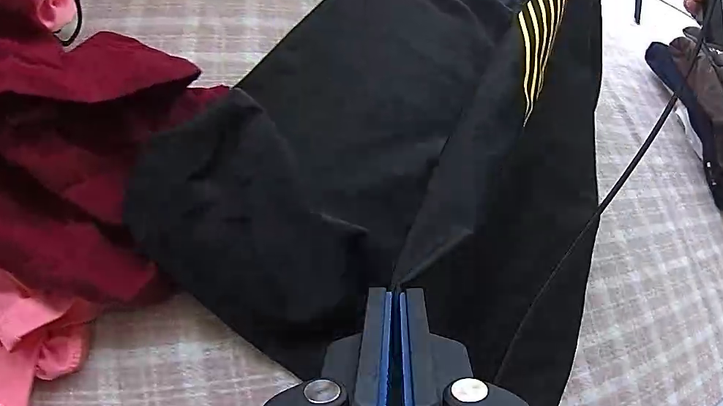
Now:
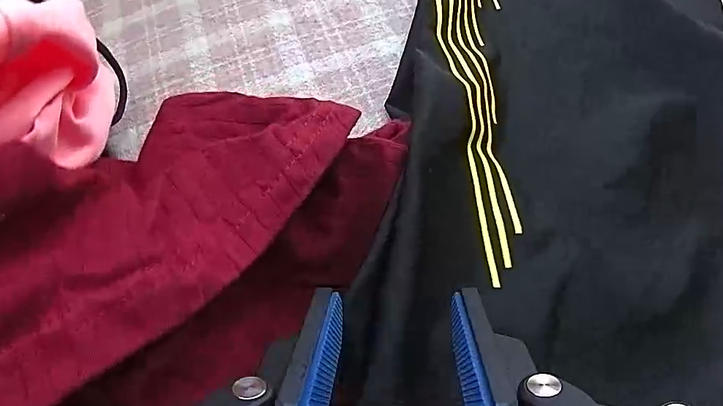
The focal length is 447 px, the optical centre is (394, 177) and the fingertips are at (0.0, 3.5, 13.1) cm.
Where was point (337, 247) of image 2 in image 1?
[153, 136]
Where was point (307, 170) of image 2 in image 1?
[151, 76]
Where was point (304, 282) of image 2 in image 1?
[129, 156]
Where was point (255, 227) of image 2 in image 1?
[108, 86]
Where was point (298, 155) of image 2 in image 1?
[149, 67]
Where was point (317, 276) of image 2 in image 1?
[139, 156]
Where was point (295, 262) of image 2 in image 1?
[131, 139]
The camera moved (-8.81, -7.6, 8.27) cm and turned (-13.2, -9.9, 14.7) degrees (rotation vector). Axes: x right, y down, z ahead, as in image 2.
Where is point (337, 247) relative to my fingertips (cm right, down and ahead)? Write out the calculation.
In image 1: (153, 136)
Lens distortion: large, but it mostly cancels out here
With the camera's turn undone = (153, 136) rotated by (13.2, 9.9, -14.7) degrees = (224, 88)
Disparity in y = 88 − 247 = -159 px
Pixels from centre = 88 − 177 = -89 px
Depth = (focal length × move down − pixels from centre × move ahead) / disparity = (447 × (-7.6) − (-89) × 8.27) / (-159) = (-3397.2 − (-736.03)) / (-159) = -2661.17 / (-159) = 16.7 cm
Right of the camera = (x − centre x) × depth / focal length = (337 − 394) × 16.7 / 447 = -2.1 cm
Down from the camera = (y − centre y) × depth / focal length = (247 − 177) × 16.7 / 447 = 2.6 cm
Offset = (right, down, depth) − fingertips = (-2.1, 2.6, 16.7) − (0.0, 3.5, 13.1) = (-2.1, -0.9, 3.6) cm
If I closed now, would that point be between the fingertips? no
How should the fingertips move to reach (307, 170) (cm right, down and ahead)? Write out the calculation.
In image 1: (151, 76)
Lens distortion: large, but it mostly cancels out here
With the camera's turn undone = (151, 76) rotated by (13.2, 9.9, -14.7) degrees = (201, 31)
Disparity in y = 31 − 170 = -139 px
Pixels from centre = 31 − 177 = -146 px
Depth = (focal length × move down − pixels from centre × move ahead) / disparity = (447 × (-7.6) − (-146) × 8.27) / (-139) = (-3397.2 − (-1207.42)) / (-139) = -2189.78 / (-139) = 15.8 cm
Right of the camera = (x − centre x) × depth / focal length = (307 − 394) × 15.8 / 447 = -3.1 cm
Down from the camera = (y − centre y) × depth / focal length = (170 − 177) × 15.8 / 447 = -0.2 cm
Offset = (right, down, depth) − fingertips = (-3.1, -0.2, 15.8) − (0.0, 3.5, 13.1) = (-3.1, -3.7, 2.7) cm
If I closed now, would that point be between the fingertips? no
